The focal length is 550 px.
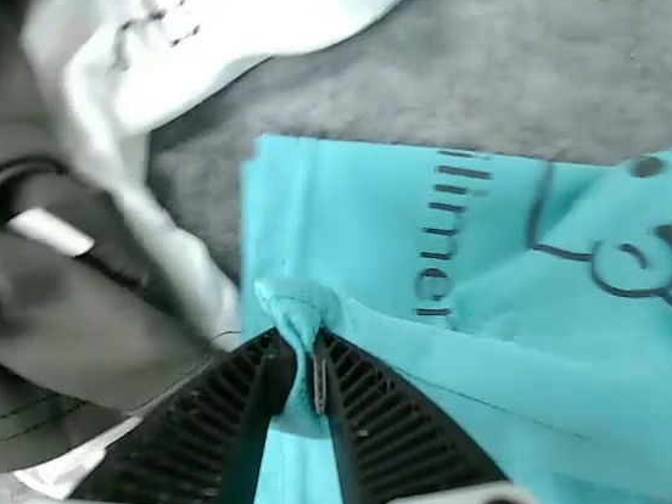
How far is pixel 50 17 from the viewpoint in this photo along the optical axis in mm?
183

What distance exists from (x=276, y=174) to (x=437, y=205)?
5.7 centimetres

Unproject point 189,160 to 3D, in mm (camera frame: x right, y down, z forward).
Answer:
(-53, -33, 200)

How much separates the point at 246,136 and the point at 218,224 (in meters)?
0.034

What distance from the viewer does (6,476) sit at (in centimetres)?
20.7

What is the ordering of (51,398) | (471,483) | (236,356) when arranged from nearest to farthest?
1. (471,483)
2. (236,356)
3. (51,398)

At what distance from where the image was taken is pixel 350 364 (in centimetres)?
12.1

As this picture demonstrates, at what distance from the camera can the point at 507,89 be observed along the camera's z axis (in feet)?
0.639

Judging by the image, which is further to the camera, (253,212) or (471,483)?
(253,212)

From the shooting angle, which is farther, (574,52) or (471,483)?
(574,52)

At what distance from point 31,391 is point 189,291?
56 mm

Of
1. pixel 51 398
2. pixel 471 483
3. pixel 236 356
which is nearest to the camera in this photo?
pixel 471 483

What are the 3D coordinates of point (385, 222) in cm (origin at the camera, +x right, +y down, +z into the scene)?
(1.7, -1.0, 19.1)

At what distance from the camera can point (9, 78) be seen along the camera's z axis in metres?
0.154

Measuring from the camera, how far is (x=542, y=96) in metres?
0.194

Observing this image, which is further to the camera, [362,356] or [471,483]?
[362,356]

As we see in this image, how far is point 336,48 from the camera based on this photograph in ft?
0.643

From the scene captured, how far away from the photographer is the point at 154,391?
15.8cm

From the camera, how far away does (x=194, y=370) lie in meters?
0.157

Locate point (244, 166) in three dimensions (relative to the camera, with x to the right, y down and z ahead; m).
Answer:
(-0.033, -0.031, 0.197)

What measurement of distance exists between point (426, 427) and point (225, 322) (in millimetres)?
112

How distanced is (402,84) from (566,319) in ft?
0.314

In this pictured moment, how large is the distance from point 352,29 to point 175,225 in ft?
0.305
